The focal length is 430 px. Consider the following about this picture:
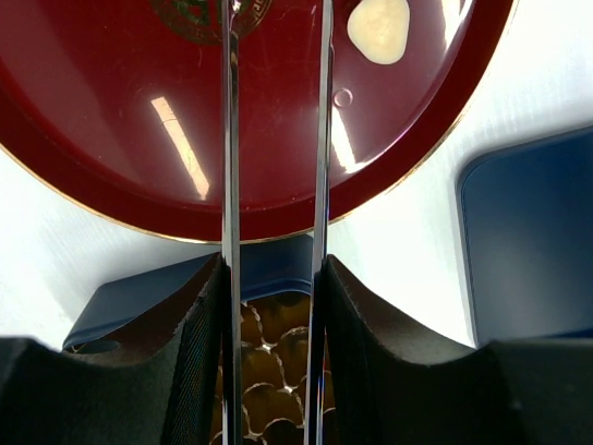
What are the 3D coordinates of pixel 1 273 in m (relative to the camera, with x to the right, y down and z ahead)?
(-0.224, 0.039, 0.316)

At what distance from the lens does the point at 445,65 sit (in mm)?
234

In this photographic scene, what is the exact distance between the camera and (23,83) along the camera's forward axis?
0.241 meters

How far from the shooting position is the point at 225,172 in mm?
265

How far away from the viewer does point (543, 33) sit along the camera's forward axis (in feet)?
0.759

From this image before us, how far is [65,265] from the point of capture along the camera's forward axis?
31.2 centimetres

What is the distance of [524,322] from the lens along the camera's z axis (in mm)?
335

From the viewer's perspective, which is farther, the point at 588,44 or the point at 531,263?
the point at 531,263

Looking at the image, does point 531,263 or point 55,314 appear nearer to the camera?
point 531,263

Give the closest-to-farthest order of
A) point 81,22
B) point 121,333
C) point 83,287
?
point 121,333 < point 81,22 < point 83,287

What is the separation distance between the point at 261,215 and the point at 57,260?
6.28 inches

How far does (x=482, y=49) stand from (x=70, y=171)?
0.246 metres

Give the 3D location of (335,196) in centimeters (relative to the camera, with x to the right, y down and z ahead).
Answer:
(2.4, -1.6, 26.6)

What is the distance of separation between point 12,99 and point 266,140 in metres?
0.152

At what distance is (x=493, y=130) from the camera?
25.9 centimetres

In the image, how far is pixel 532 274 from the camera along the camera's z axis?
0.312 metres

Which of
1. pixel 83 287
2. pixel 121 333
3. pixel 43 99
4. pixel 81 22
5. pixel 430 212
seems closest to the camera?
pixel 121 333

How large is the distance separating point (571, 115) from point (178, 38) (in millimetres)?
232

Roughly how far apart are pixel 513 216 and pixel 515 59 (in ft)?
0.336

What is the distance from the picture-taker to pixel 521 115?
25.4 centimetres

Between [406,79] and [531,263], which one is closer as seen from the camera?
[406,79]

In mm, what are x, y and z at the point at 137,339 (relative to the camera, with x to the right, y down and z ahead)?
(-28, 21, 76)

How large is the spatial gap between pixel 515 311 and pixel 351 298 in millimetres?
279
